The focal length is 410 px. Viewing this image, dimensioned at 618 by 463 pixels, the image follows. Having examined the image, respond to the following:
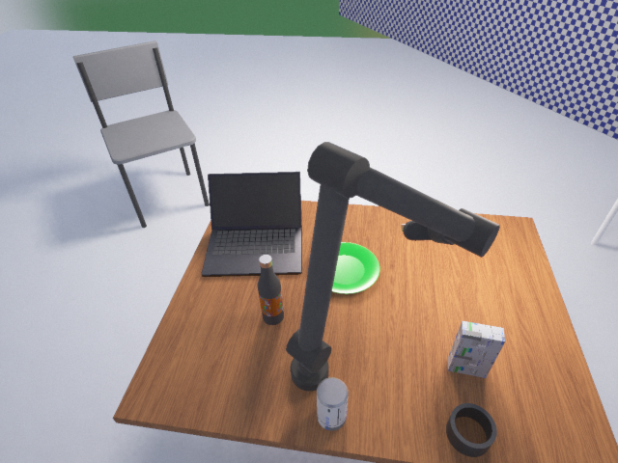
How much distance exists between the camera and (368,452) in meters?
0.89

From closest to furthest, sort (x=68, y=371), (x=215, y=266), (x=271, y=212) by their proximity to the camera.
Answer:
(x=215, y=266)
(x=271, y=212)
(x=68, y=371)

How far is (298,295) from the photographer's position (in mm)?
1205

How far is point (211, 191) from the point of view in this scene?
54.42 inches

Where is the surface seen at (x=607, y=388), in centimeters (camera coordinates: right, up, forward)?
(117.0, -61.4, 162.0)

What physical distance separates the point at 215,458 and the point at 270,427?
2.269ft

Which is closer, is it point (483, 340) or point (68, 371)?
point (483, 340)

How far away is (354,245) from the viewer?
132.9cm

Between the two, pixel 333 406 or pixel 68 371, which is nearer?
pixel 333 406

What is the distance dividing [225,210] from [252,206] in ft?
0.30

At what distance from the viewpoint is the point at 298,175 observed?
137.2 cm

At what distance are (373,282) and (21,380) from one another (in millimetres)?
1528

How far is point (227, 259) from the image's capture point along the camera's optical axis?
130.2cm

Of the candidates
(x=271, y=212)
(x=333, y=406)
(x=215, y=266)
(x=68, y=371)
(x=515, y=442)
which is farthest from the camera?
(x=68, y=371)

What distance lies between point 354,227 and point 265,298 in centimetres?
48.9

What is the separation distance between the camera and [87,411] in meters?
1.60

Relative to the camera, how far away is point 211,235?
138.6cm

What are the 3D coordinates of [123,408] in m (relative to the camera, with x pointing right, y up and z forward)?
(-0.436, -0.416, 0.971)

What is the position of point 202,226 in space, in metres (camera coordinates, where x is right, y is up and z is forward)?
(-0.615, 0.031, 2.385)

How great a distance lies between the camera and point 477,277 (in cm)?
124.1

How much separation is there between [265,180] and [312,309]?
643 millimetres

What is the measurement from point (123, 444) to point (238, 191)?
102.0 centimetres

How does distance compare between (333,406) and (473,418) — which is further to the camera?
(473,418)
